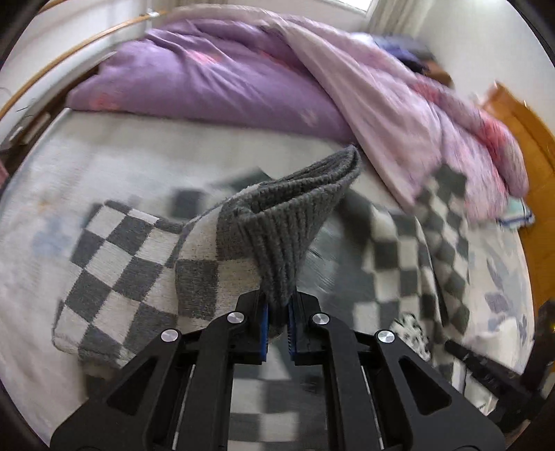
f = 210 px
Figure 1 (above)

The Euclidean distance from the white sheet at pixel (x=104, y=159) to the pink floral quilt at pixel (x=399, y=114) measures 60.3 cm.
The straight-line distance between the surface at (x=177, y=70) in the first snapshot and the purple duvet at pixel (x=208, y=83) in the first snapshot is 10.7 cm.
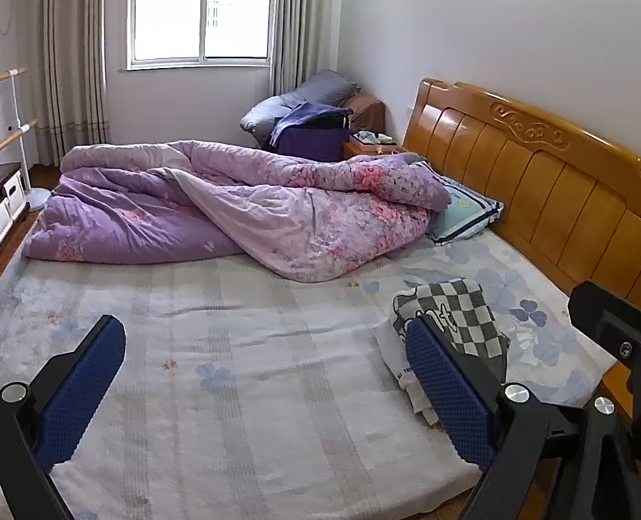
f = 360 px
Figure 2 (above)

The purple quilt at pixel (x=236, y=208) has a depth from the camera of 118.4 cm.
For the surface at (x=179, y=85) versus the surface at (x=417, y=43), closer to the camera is the surface at (x=417, y=43).
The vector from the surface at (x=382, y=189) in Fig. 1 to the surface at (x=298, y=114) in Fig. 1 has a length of 22.6 cm.
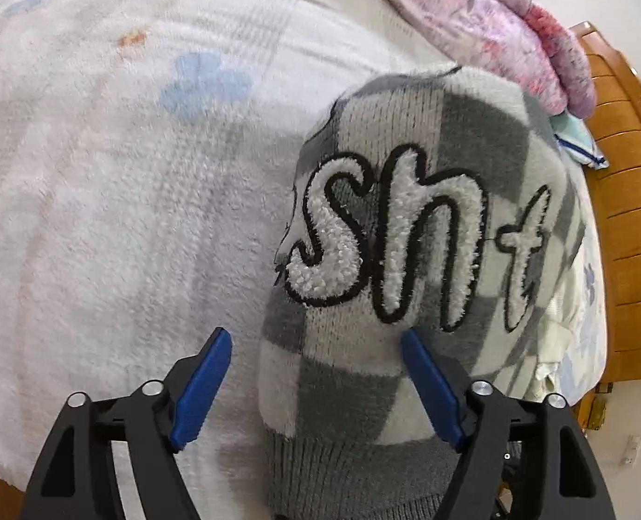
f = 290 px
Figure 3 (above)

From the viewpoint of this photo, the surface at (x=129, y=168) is 13.2 cm away.
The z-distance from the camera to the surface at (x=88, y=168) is 12.0 cm.
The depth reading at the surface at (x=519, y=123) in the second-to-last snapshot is 135.6 cm.
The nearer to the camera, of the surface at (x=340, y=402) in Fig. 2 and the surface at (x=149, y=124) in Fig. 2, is the surface at (x=340, y=402) in Fig. 2.
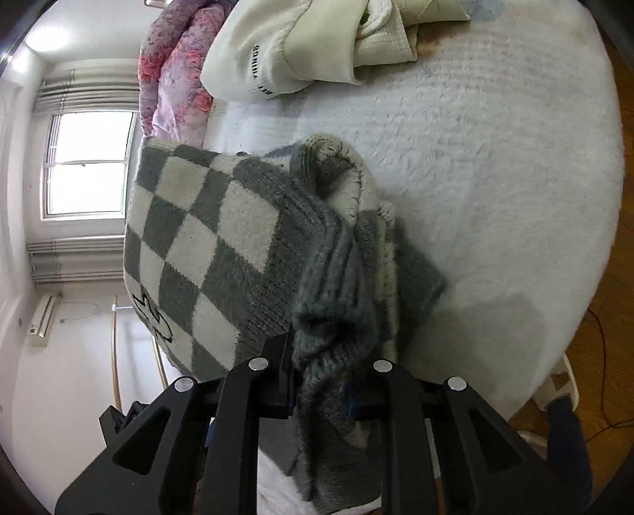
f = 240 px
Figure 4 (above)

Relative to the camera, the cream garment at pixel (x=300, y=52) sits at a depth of 15.7 cm.
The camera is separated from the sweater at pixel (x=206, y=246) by 12.6 cm.
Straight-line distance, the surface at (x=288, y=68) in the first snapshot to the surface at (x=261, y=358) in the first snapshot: 54.5 cm.
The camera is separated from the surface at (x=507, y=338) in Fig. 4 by 10.0 cm.
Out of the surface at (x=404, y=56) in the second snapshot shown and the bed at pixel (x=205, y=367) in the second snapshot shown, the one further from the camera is the surface at (x=404, y=56) in the second snapshot shown.
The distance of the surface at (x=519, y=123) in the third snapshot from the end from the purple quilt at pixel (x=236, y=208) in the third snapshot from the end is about 127.6 cm.
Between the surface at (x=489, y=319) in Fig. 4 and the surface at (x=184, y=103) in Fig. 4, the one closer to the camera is the surface at (x=489, y=319) in Fig. 4.
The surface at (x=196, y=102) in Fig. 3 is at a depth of 15.4 cm.
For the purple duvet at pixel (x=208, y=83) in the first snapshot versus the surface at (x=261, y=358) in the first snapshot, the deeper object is the purple duvet at pixel (x=208, y=83) in the first snapshot.
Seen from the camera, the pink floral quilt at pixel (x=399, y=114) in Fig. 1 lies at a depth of 35.7 cm.
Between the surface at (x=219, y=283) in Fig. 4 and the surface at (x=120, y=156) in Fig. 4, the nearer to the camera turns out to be the surface at (x=219, y=283) in Fig. 4.
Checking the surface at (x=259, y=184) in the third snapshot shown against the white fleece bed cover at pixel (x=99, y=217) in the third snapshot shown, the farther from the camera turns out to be the surface at (x=259, y=184) in the third snapshot shown.
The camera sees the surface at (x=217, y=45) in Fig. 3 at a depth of 16.5 cm.
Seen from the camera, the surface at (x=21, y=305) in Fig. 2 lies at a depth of 77.3 cm.
